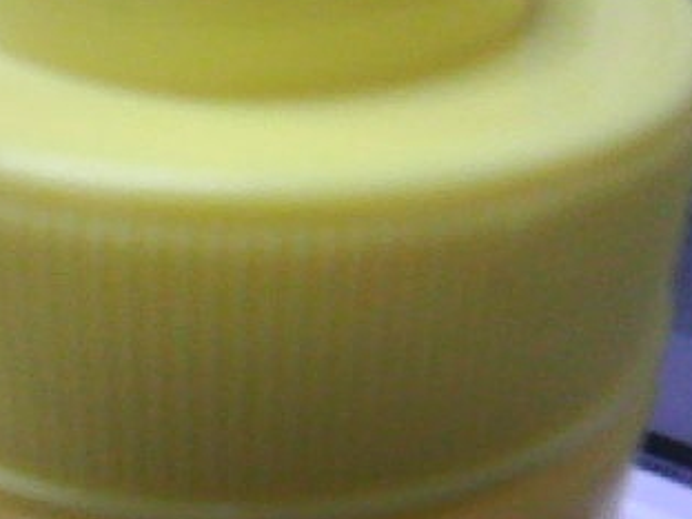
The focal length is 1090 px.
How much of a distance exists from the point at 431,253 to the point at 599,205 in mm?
14

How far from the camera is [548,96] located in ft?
0.212

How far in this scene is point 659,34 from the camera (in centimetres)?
8.4

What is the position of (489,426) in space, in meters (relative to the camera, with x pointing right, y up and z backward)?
(0.008, -0.009, -0.063)

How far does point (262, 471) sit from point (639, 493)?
30.1 centimetres

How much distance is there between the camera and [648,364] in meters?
0.096

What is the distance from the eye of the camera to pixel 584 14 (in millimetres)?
80

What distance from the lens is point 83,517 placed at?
58 millimetres

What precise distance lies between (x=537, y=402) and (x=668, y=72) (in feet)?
0.091

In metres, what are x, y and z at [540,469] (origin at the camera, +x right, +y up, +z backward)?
(0.012, -0.013, -0.071)

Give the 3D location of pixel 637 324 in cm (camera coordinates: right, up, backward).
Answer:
(2.1, -0.5, -8.2)

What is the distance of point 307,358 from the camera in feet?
0.178

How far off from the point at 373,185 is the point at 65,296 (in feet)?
0.052

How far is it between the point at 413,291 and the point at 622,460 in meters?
0.046

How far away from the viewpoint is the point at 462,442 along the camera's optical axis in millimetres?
63

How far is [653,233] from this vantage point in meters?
0.075

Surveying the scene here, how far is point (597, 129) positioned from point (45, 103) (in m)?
0.031

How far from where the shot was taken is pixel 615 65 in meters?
0.074
